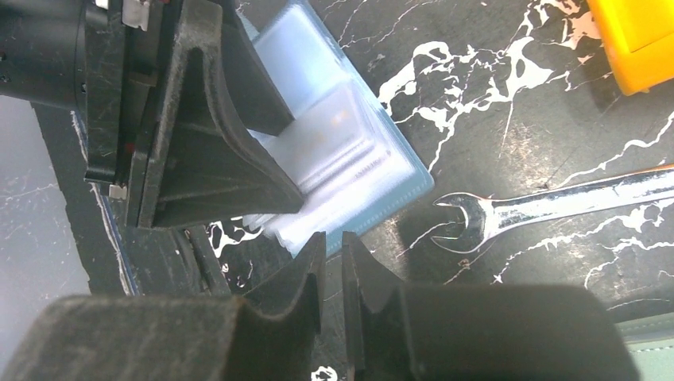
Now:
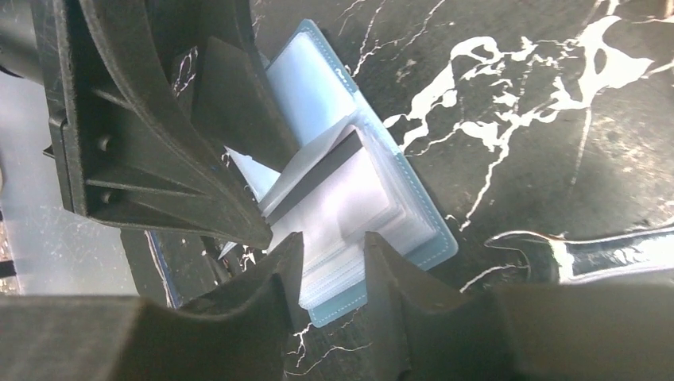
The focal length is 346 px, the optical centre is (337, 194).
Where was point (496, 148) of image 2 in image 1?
[445, 128]
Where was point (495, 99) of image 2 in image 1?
[446, 91]
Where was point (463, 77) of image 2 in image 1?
[422, 72]
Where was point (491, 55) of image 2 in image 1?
[444, 56]
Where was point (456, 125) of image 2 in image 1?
[415, 110]
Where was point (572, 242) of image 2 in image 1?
[497, 200]
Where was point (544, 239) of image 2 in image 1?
[477, 198]
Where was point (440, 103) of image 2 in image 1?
[403, 91]
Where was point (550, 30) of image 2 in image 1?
[487, 42]
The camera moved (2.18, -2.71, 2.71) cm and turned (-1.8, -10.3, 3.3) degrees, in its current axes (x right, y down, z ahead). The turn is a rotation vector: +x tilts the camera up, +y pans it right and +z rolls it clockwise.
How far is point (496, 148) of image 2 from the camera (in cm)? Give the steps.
Match in image 1: (445, 128)
Lens distortion: small
Corrected for the turn = (445, 128) rotated by (1.8, 10.3, -3.3) degrees = (514, 103)
Parallax in y = 103 - 148 = -45 px
Pixels from centre = 103 - 194 = -91 px
Depth = (focal length · move down - pixels from centre · move ahead) / parallax = (346 · (-2.71) - (-91) · 2.71) / (-45) = (-937.66 - (-246.61)) / (-45) = -691.05 / (-45) = 15.4 cm
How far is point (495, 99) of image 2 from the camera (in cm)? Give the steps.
Match in image 1: (446, 91)
Lens distortion: small
Corrected for the turn = (446, 91) rotated by (1.8, 10.3, -3.3) degrees = (514, 62)
Parallax in y = 62 - 99 = -37 px
Pixels from centre = 62 - 194 = -132 px
Depth = (focal length · move down - pixels from centre · move ahead) / parallax = (346 · (-2.71) - (-132) · 2.71) / (-37) = (-937.66 - (-357.72)) / (-37) = -579.94 / (-37) = 15.7 cm
